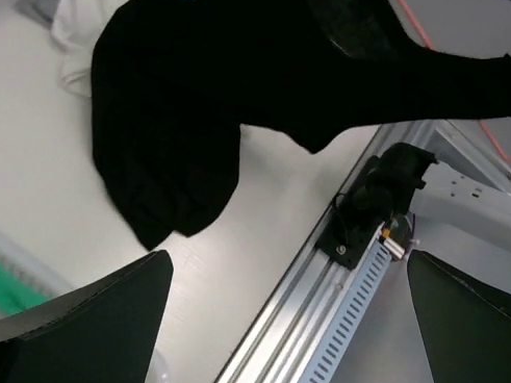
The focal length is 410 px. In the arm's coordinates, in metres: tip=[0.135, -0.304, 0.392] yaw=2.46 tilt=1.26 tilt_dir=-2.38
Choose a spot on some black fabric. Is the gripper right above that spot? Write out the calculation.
Black fabric: pixel (288, 49)
Spot straight below the gripper: (173, 329)
Offset right in the picture ≈ 0.054 m
Offset up in the picture ≈ 0.233 m
Picture right, in the arm's axes = (cos(yaw), sin(yaw)) = (cos(2.46), sin(2.46)) = (-0.777, 0.630)
Picture up, in the arm's axes = (-sin(yaw), cos(yaw)) = (-0.630, -0.777)
Move = offset right × picture right + offset up × picture up = 0.054 × (-0.777, 0.630) + 0.233 × (-0.630, -0.777) = (-0.189, -0.147) m
Target = tip + move = (0.135, -0.304) + (-0.189, -0.147) = (-0.054, -0.451) m
Distance to move = √((-0.189)² + (-0.147)²) = 0.239 m
Lined up (within 0.02 m)? 0.239 ≥ 0.02, so no
